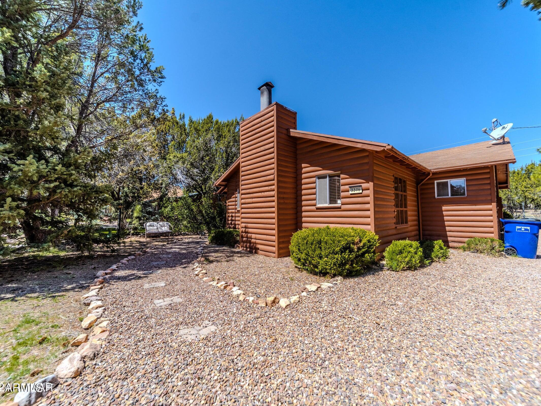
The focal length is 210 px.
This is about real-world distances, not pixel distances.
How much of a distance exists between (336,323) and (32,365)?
3687mm

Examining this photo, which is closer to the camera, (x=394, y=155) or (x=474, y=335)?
(x=474, y=335)

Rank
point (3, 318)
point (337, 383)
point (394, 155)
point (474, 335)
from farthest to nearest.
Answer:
point (394, 155)
point (3, 318)
point (474, 335)
point (337, 383)

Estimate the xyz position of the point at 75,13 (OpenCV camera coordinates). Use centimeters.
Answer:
(-687, -673, 791)

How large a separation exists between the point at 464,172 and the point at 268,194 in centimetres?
835

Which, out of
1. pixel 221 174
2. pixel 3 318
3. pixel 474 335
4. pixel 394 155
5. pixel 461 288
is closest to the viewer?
pixel 474 335

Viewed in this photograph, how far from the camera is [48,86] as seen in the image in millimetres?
6036

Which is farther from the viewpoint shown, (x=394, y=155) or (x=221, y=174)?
(x=221, y=174)

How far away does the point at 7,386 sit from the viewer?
217 cm

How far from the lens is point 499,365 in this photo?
7.42ft

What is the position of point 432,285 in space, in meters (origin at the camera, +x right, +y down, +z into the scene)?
(3.72, 1.89, 4.72)

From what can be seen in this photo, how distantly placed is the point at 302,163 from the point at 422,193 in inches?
251

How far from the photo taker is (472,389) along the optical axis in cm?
196

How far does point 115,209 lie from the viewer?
16153 mm

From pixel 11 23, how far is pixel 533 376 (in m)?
12.2

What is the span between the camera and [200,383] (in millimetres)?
2165

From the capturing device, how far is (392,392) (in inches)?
77.6

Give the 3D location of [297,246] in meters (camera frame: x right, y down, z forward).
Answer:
(0.78, 1.22, 5.97)

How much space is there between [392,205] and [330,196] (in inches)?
89.5

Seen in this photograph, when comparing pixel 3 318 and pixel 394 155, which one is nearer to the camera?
pixel 3 318

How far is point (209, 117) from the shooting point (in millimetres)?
18307

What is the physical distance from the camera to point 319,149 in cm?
777

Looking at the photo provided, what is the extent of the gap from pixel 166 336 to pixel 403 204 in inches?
359
